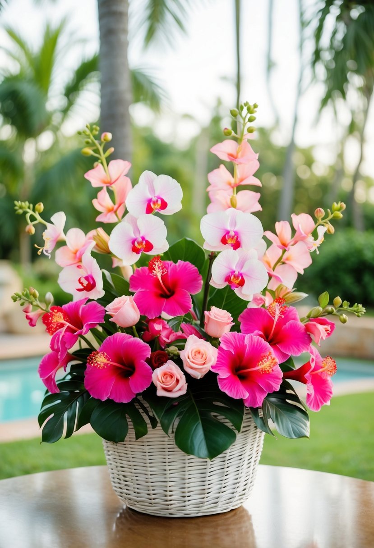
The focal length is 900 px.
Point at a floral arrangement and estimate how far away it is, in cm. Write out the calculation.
Location: (183, 308)
Endpoints: (13, 297), (361, 313)
Size in the image = √((361 - 13)² + (313 - 297)²) = 348 px
Real size ≈ 56.4 cm
Depth = focal length · real size / size in the image = 900 · 56.4 / 348 = 145.9 cm
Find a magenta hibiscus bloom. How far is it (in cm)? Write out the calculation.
Location: (247, 368)
Endpoints: (227, 333), (264, 399)
Size in the image = √((264 - 227)² + (399 - 333)²) = 76 px
Real size ≈ 11.8 cm
Depth = focal length · real size / size in the image = 900 · 11.8 / 76 = 139.7 cm
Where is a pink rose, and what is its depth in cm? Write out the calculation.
Location: (198, 357)
Endpoints: (197, 337), (198, 378)
Size in the image = √((198 - 197)² + (378 - 337)²) = 41 px
Real size ≈ 6.3 cm
Depth = focal length · real size / size in the image = 900 · 6.3 / 41 = 138.3 cm
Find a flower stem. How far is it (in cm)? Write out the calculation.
Location: (206, 287)
Endpoints: (201, 326), (212, 251)
Size in the image = √((212 - 201)² + (326 - 251)²) = 76 px
Real size ≈ 12.9 cm
Depth = focal length · real size / size in the image = 900 · 12.9 / 76 = 152.8 cm
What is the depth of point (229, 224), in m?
1.45
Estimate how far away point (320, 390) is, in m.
1.49
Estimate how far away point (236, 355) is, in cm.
142.1
